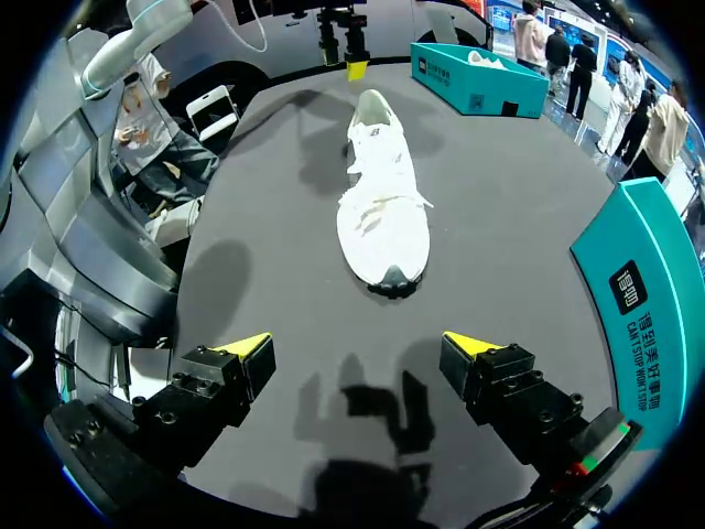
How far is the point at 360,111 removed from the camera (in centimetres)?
30.4

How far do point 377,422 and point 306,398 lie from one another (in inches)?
3.02

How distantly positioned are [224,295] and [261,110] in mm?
665

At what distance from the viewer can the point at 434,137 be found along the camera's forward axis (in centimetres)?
40.8

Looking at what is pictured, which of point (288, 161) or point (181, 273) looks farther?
point (181, 273)

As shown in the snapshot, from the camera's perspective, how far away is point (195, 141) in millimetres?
1023

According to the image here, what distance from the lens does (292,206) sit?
1.161 feet

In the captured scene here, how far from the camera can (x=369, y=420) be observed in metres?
0.188

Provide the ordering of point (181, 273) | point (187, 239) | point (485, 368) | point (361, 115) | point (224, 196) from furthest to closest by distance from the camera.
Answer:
point (187, 239), point (181, 273), point (224, 196), point (361, 115), point (485, 368)

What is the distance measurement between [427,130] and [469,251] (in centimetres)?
30.0

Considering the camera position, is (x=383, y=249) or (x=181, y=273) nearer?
(x=383, y=249)

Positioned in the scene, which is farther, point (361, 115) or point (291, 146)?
point (291, 146)

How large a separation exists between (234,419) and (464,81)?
0.636m

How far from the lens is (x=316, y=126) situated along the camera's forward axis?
493 mm

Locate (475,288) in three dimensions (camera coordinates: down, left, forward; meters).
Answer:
(0.039, -0.140, 0.244)

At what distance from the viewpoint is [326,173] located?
0.384 meters

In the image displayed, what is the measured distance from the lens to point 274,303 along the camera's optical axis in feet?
0.887

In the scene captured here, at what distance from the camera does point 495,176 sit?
333mm

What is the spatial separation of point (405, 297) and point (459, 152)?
30.1 centimetres

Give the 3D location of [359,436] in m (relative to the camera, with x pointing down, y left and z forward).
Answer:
(0.180, -0.005, 0.179)

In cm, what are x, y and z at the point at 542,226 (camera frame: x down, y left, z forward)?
(-4.3, -28.7, 27.0)

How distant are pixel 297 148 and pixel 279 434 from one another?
0.495 m

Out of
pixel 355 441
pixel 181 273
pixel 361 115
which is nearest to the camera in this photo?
pixel 355 441
